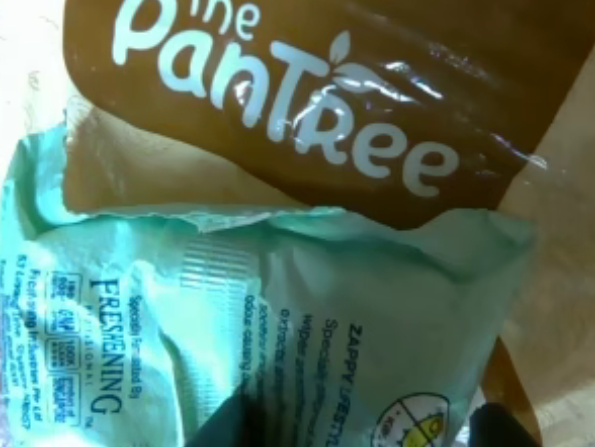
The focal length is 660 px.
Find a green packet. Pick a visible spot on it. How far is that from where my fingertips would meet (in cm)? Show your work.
Where the fingertips would meet: at (383, 434), depth ≈ 9.5 cm
Green packet: at (173, 304), depth ≈ 8.7 cm
Forward = object depth − fingertip depth = 8.7 − 9.5 = -0.8 cm
Right of the fingertips ≈ -2.8 cm
Down from the fingertips ≈ -2.0 cm
Total distance = √(forward² + right² + down²) = √((-0.8)² + (-2.8)² + (-2.0)²) = 3.5 cm
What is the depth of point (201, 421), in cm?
9.0
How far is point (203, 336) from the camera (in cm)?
8.7
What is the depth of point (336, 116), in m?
0.091
